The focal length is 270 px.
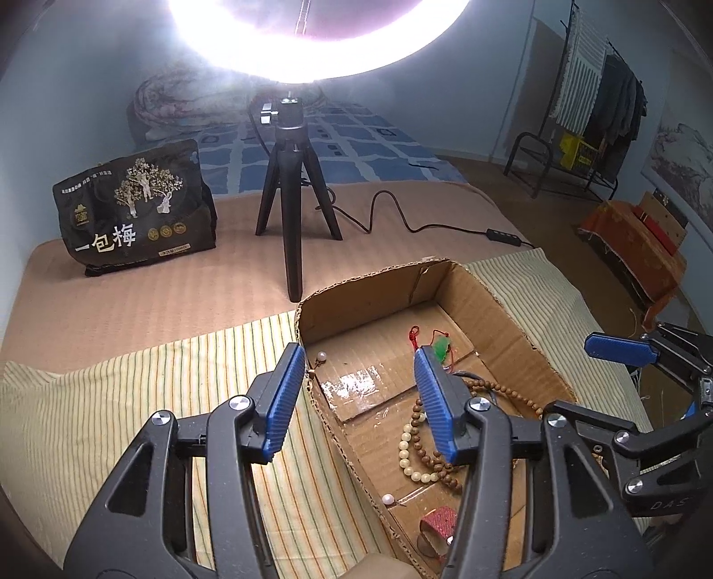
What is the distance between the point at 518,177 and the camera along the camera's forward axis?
61.90 inches

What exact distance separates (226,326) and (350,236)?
0.673 feet

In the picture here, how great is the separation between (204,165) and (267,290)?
0.453 metres

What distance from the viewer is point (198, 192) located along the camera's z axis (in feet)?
0.878

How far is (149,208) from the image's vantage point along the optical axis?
0.252 metres

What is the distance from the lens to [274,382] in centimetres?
8.7

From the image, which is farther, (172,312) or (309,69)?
(172,312)

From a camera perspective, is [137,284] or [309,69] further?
[137,284]

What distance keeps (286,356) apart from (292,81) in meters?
0.214

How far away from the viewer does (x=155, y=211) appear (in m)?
0.257

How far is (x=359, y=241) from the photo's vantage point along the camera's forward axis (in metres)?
0.372

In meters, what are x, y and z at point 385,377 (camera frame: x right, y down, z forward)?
(0.024, 0.083, 0.227)

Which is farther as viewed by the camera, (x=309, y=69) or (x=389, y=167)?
(x=389, y=167)

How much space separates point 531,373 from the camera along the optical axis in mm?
201

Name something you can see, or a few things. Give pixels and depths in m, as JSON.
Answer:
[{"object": "cardboard box", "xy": [490, 323], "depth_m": 0.237}, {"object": "green pendant", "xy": [441, 344], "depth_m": 0.251}]

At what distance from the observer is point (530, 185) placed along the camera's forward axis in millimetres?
1527

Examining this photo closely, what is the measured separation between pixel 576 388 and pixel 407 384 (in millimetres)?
224

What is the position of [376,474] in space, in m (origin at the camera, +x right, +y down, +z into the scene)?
(0.014, 0.146, 0.170)
